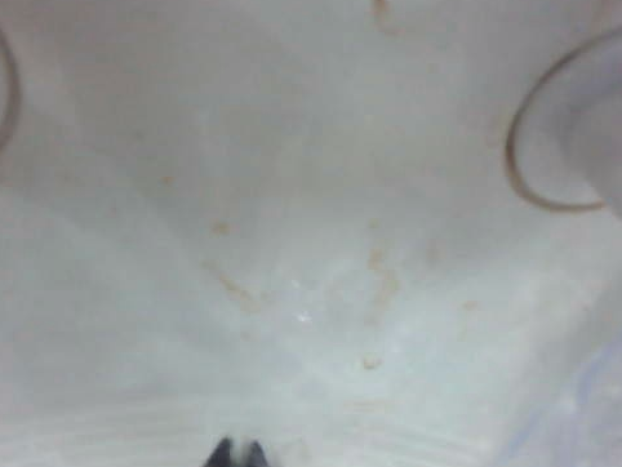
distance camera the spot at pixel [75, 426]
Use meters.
0.123 meters.
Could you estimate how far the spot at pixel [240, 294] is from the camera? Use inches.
4.1 inches.
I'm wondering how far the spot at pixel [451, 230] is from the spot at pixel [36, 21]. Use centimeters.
6.9 centimeters.
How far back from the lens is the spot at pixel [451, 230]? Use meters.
0.100 meters.
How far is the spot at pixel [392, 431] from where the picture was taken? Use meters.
0.142 meters.
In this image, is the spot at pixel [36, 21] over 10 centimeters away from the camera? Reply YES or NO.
NO.
